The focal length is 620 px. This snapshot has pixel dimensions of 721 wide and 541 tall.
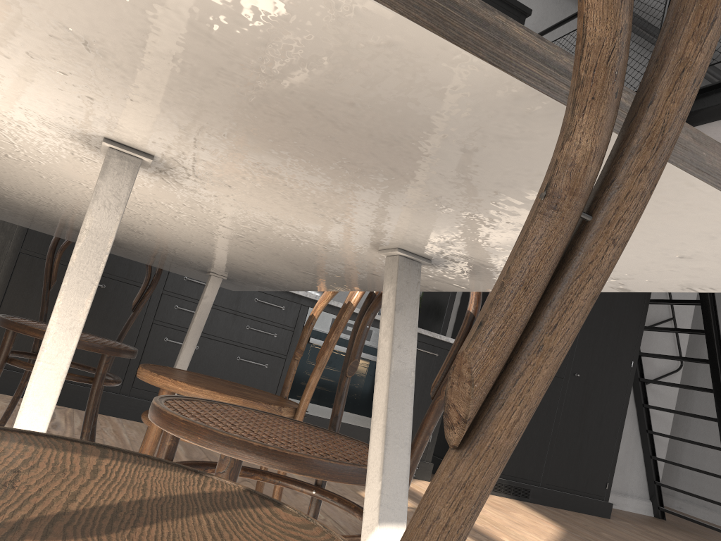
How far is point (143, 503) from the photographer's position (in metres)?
0.46

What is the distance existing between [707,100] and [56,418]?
3.77 meters

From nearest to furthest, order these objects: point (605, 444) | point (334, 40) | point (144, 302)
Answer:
point (334, 40) < point (144, 302) < point (605, 444)

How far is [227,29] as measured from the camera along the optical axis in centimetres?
36

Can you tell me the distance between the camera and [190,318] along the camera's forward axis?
3.51 meters

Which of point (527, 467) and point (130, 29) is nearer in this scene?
point (130, 29)

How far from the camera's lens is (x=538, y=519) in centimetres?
382

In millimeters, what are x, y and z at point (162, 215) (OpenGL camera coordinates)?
(-344, 106, -1086)

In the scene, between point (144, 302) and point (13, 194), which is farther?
point (144, 302)

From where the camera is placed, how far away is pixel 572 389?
4663 mm

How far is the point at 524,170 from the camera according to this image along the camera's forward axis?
0.44m

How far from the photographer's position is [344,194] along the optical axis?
2.08 ft

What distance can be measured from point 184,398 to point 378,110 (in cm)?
88

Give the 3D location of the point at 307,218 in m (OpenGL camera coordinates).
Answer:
(-0.07, 0.07, -0.79)

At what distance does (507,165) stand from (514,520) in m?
3.52

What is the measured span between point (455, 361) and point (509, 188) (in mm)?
251

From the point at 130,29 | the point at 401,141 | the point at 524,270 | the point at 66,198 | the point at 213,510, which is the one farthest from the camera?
the point at 66,198

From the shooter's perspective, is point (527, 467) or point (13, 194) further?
point (527, 467)

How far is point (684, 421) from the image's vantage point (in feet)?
24.6

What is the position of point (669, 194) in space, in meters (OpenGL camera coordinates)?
(0.21, 0.05, -0.42)

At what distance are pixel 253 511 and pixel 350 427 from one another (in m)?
3.47

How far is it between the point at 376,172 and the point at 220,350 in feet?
10.5

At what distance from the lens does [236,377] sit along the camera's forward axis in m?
3.61
